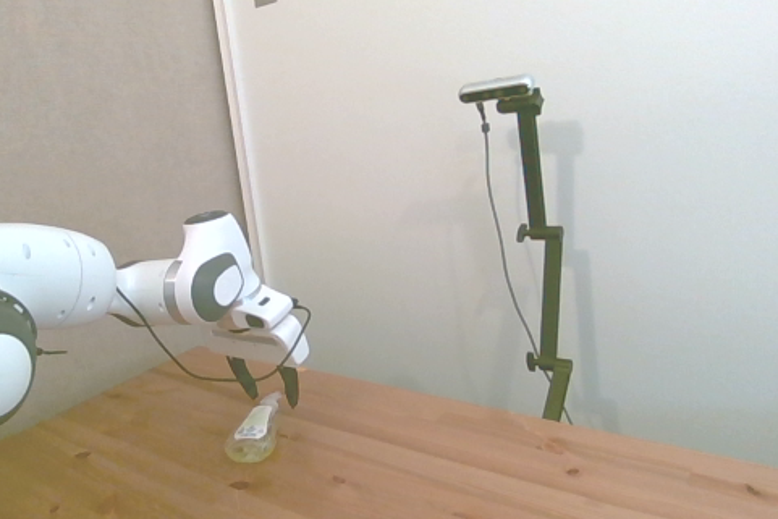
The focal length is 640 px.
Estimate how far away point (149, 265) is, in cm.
90.8
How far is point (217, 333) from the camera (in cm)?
105.5
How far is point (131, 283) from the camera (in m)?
0.898
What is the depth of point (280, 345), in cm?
97.0
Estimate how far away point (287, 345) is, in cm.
95.4
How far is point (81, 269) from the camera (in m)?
0.655
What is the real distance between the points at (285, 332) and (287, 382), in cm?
11.0
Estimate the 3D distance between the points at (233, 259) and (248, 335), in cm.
15.7
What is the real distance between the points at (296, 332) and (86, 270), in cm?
38.6
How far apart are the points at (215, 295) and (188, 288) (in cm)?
3.8
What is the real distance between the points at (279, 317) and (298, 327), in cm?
4.1
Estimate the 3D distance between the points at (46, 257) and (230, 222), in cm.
34.4
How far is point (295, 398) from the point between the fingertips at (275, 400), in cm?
5.2
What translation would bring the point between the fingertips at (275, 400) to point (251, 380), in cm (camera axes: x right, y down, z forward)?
-4.2, -3.1, 1.1
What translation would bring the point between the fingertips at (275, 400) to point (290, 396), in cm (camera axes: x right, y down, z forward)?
2.5, -1.4, -4.8
